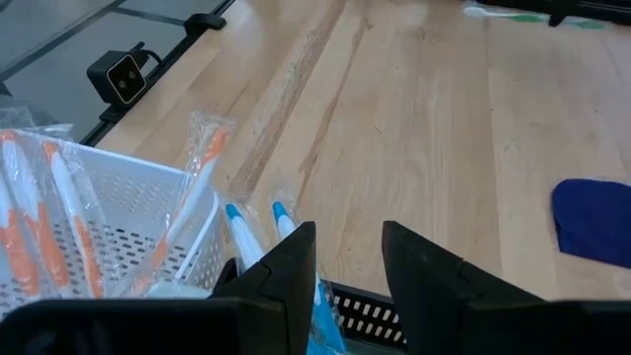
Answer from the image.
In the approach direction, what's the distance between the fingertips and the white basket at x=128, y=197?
0.132 meters.
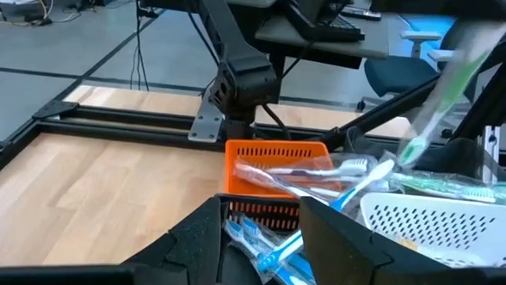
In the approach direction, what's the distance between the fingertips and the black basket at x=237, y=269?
0.165 meters.
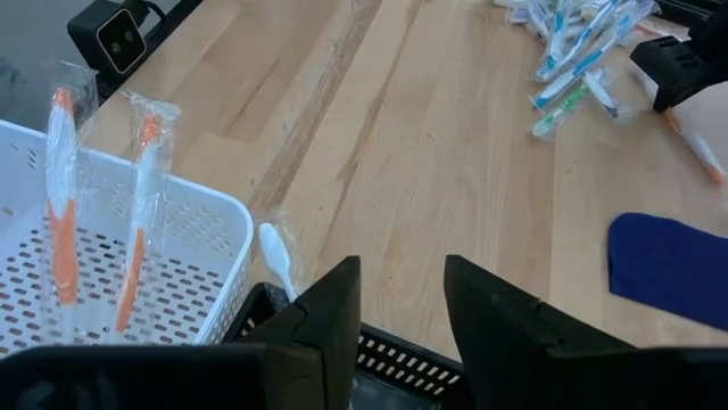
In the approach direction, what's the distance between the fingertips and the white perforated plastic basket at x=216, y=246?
0.133 meters.
